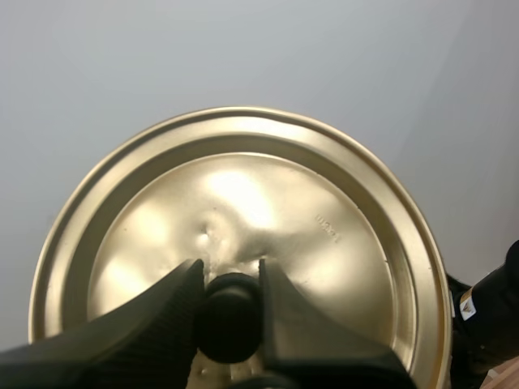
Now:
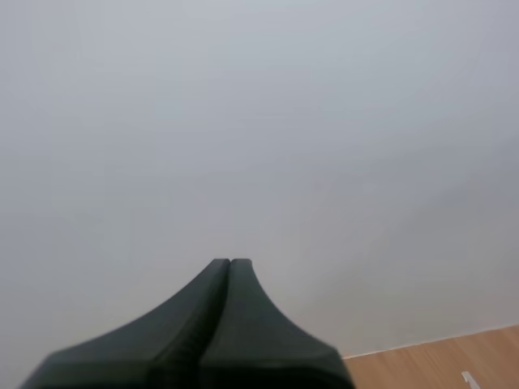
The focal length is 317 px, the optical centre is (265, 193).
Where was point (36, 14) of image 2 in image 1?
[11, 224]
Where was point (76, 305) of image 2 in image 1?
out of view
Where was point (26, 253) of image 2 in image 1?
out of view
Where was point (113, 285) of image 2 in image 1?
out of view
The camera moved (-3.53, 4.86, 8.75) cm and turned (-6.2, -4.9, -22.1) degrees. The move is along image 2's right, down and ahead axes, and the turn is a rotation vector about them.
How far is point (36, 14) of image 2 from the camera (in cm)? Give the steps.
In image 1: (11, 224)
Lens distortion: small
Without the rotation = (11, 224) rotated by (6.2, 4.9, 22.1) degrees = (63, 102)
Shift in y = 102 − 14 = 88 px
Pixels from centre = 102 − 193 = -91 px
Depth = (focal length × move down − pixels from centre × move ahead) ÷ shift = (317 × 4.86 − (-91) × 8.75) ÷ 88 = (1540.62 − (-796.25)) ÷ 88 = 2336.87 ÷ 88 = 26.6 cm
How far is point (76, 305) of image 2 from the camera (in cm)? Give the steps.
In image 1: out of view, so can't triangulate
Depth by eye ≈ 42.0 cm
